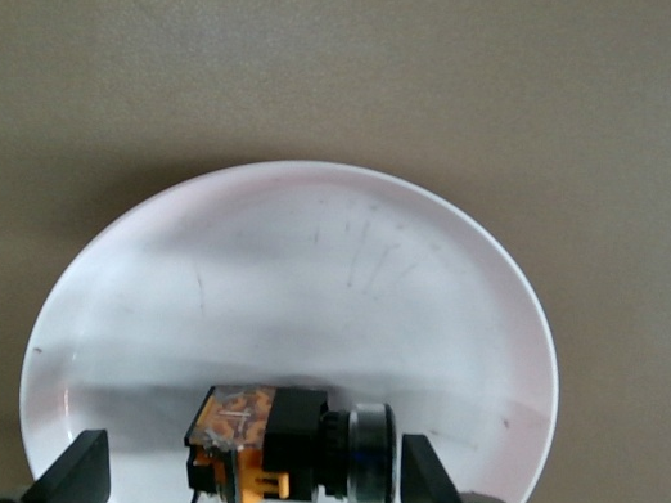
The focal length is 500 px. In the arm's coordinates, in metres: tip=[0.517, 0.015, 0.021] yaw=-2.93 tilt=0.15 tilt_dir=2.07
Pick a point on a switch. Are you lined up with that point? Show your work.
Switch: pixel (283, 463)
Spot straight below the gripper: (259, 446)
Error right in the picture ≈ 0.008 m
Error up in the picture ≈ -0.001 m
Picture right, in the arm's axes = (cos(yaw), sin(yaw)) = (cos(-2.93), sin(-2.93)) = (-0.978, -0.210)
Picture up, in the arm's axes = (-sin(yaw), cos(yaw)) = (0.210, -0.978)
Move = error right · picture right + error up · picture up = 0.008 · (-0.978, -0.210) + (-0.001) · (0.210, -0.978) = (-0.008, -0.001) m
Goal = tip + move = (0.517, 0.015) + (-0.008, -0.001) = (0.509, 0.014) m
Length of the move = √((-0.008)² + (-0.001)²) = 0.008 m
Lined up (within 0.02 m)? 0.008 < 0.02, so yes
